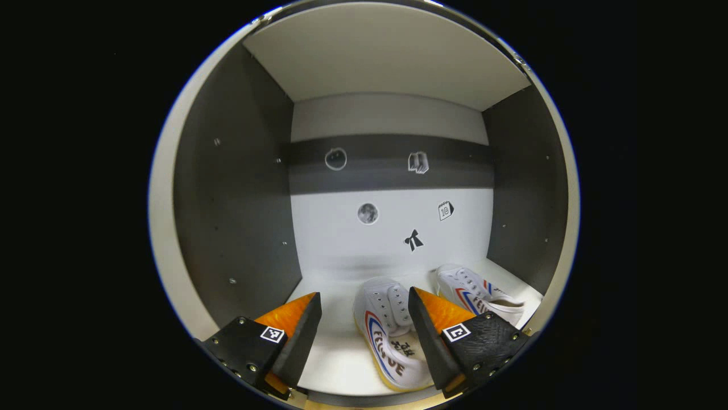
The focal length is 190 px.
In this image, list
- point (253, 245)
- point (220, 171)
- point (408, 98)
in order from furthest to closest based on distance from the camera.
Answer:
1. point (408, 98)
2. point (253, 245)
3. point (220, 171)

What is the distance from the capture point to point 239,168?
0.595 ft

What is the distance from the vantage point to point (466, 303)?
18.0cm

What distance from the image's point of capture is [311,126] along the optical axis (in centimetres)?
31.9

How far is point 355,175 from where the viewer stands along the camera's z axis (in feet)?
1.102

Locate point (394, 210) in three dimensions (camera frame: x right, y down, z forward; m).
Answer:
(0.060, 0.005, 0.349)

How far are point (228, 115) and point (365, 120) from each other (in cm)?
25.4

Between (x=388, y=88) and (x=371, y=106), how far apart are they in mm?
58

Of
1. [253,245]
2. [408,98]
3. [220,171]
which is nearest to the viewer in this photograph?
[220,171]

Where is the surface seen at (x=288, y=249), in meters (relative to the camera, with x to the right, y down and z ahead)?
(-0.144, 0.090, 0.317)

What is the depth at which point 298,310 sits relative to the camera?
0.350 ft

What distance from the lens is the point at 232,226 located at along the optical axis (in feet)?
0.559

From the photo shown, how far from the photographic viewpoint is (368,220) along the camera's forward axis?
0.349 m

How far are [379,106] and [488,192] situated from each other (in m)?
0.335

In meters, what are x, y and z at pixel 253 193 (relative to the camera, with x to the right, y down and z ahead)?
(-0.151, -0.022, 0.217)

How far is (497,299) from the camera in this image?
16.8 cm

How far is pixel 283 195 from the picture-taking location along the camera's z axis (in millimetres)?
310

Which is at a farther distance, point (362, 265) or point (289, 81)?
point (362, 265)

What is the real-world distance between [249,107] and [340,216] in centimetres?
26.7

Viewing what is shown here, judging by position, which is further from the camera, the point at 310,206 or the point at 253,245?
the point at 310,206

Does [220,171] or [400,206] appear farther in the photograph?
[400,206]

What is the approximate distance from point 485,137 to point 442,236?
0.300m

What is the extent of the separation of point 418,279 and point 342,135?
14.44 inches
